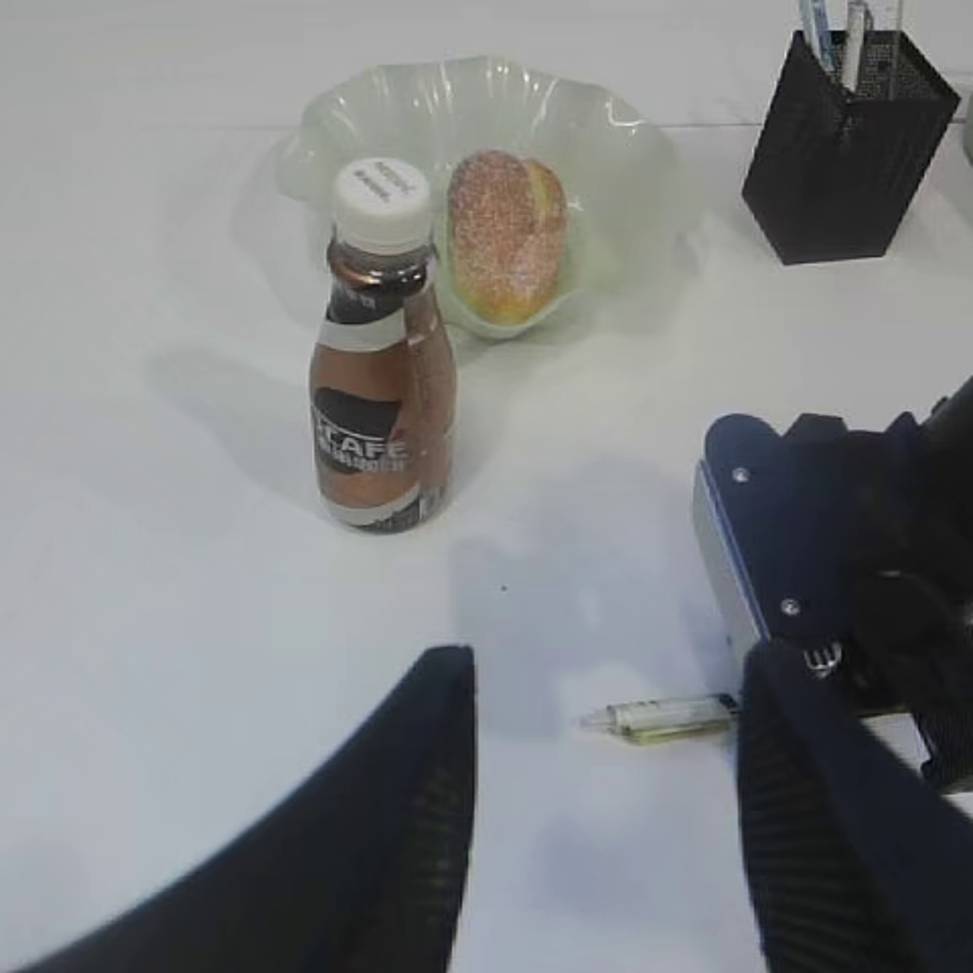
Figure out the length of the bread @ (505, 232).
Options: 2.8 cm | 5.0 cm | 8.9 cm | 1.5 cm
8.9 cm
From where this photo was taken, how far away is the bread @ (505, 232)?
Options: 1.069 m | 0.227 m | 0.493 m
0.493 m
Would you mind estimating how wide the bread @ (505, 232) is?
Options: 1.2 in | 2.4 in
2.4 in
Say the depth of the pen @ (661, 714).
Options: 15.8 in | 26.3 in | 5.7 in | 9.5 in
15.8 in
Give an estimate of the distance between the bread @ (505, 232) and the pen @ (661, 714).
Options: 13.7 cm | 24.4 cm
24.4 cm
